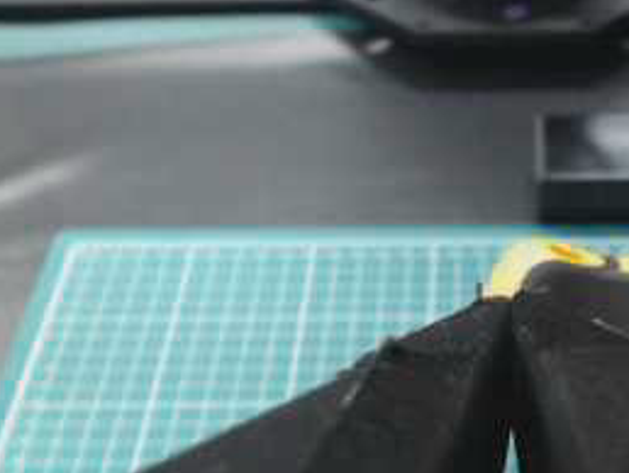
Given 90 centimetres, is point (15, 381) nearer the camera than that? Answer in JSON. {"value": true}
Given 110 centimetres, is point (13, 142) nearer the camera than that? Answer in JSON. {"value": true}
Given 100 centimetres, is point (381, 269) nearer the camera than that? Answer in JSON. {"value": true}
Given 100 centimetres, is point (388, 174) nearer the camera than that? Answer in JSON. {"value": true}
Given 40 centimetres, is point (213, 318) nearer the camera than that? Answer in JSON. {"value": false}
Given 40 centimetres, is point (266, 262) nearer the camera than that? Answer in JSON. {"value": false}
